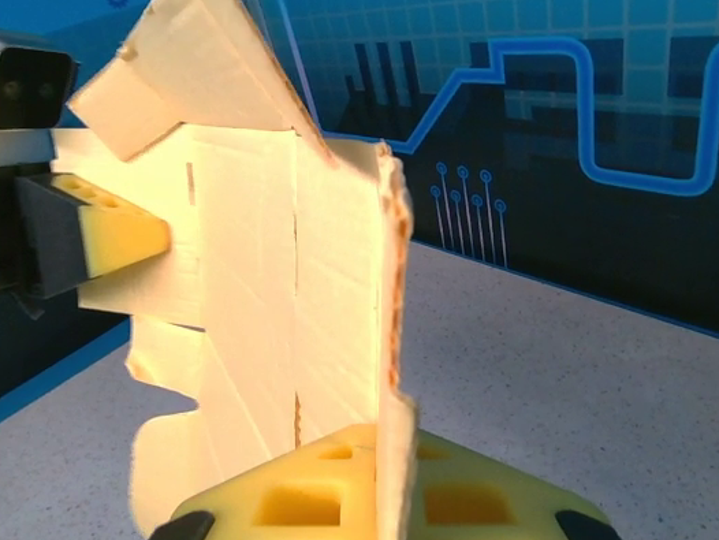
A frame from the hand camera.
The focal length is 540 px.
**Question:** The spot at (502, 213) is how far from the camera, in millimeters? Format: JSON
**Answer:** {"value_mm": 693}

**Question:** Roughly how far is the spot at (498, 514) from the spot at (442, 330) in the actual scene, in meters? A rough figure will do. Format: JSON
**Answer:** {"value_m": 0.59}

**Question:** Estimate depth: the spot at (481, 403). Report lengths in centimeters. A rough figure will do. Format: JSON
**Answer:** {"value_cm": 54}

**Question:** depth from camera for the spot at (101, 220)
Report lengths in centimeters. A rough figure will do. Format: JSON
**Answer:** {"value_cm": 25}

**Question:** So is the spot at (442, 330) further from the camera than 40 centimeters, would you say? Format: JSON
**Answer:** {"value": true}

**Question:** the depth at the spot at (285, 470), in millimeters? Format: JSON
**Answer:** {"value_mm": 75}

